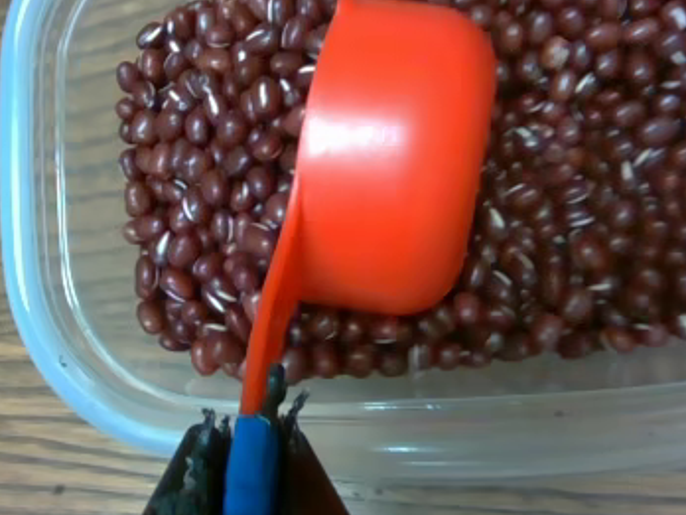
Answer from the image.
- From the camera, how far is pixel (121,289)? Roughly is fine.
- 8 inches.
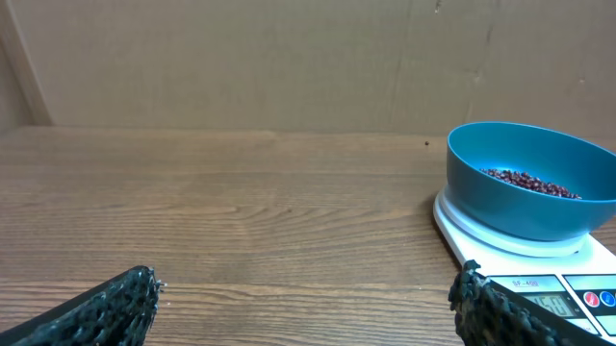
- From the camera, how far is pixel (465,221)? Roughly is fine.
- 13 inches.
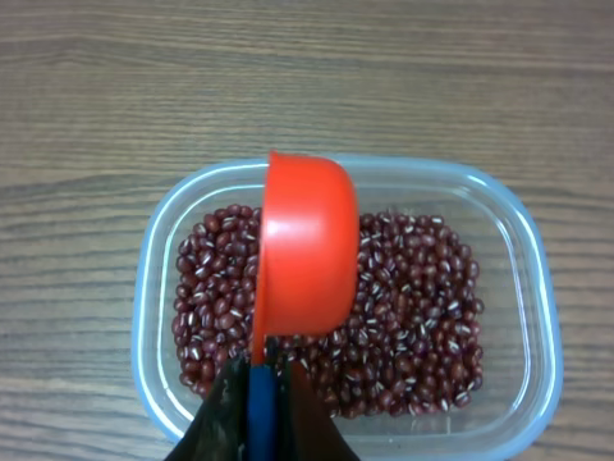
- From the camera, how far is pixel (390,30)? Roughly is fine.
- 11 inches.
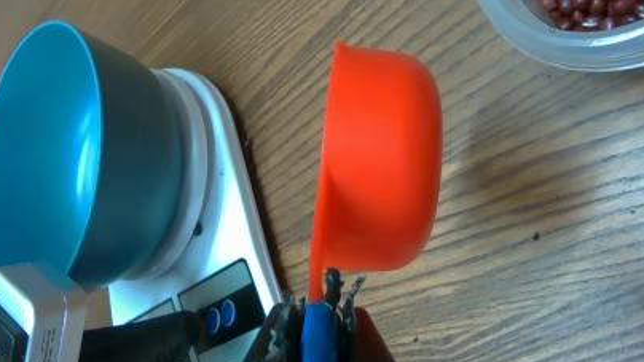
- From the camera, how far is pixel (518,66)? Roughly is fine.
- 9 inches.
